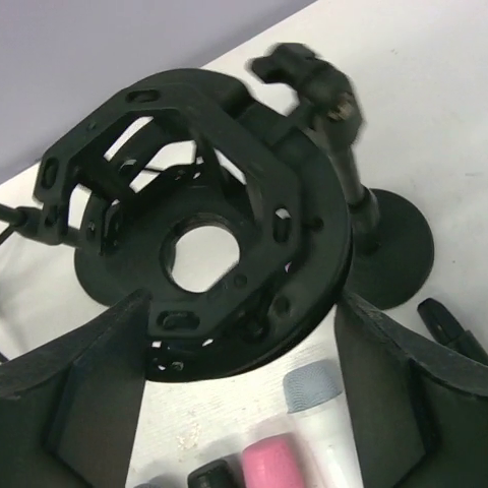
- How much space is there between your fingertips and the empty shock mount at x=210, y=239?
- About 29.3 cm
